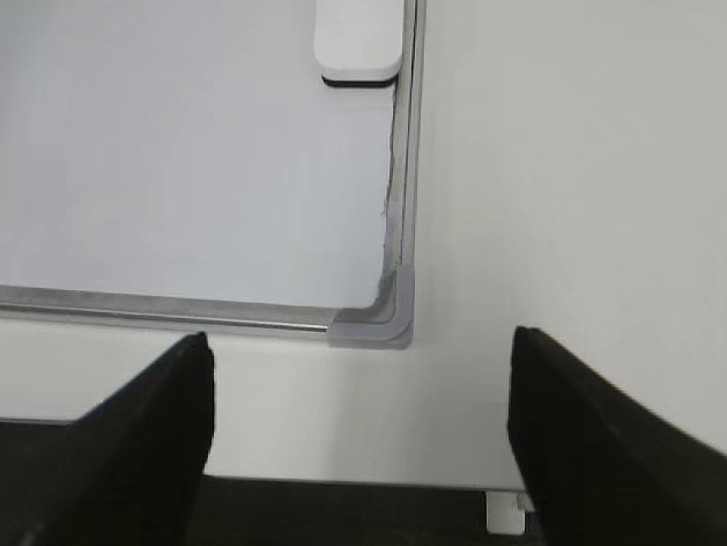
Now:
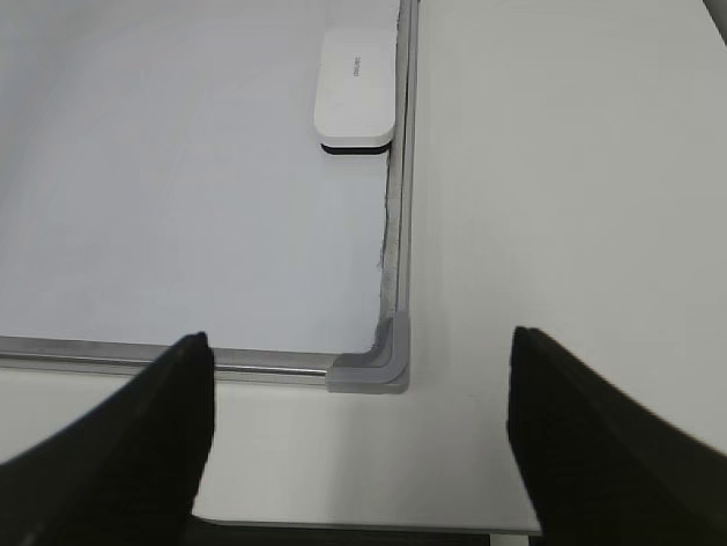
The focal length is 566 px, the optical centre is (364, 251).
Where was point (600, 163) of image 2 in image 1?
[625, 100]
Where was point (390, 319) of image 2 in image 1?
[393, 273]
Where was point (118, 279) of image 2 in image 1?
[108, 224]
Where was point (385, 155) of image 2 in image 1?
[391, 89]
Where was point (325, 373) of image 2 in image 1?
[326, 328]
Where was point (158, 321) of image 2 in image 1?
[152, 270]
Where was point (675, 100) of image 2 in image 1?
[711, 28]
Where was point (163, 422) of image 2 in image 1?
on the gripper
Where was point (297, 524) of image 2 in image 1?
[297, 479]
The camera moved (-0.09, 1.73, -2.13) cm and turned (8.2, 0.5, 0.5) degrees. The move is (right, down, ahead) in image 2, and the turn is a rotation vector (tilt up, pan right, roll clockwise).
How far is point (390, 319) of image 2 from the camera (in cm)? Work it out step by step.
In image 1: (393, 273)
Lens distortion: small
With the camera's turn undone = (393, 273) rotated by (-8.2, -0.5, -0.5) degrees = (389, 355)
Parallax in y = 355 − 319 = 36 px
Pixels from centre = 355 − 251 = 104 px
Depth = (focal length × move down − pixels from centre × move ahead) ÷ parallax = (566 × 1.73 − 104 × (-2.13)) ÷ 36 = (979.18 − (-221.52)) ÷ 36 = 1200.7 ÷ 36 = 33.4 cm
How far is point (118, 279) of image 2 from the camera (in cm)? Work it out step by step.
In image 1: (108, 224)
Lens distortion: small
With the camera's turn undone = (108, 224) rotated by (-8.2, -0.5, -0.5) degrees = (101, 308)
Parallax in y = 308 − 279 = 29 px
Pixels from centre = 308 − 251 = 57 px
Depth = (focal length × move down − pixels from centre × move ahead) ÷ parallax = (566 × 1.73 − 57 × (-2.13)) ÷ 29 = (979.18 − (-121.41)) ÷ 29 = 1100.59 ÷ 29 = 38.0 cm
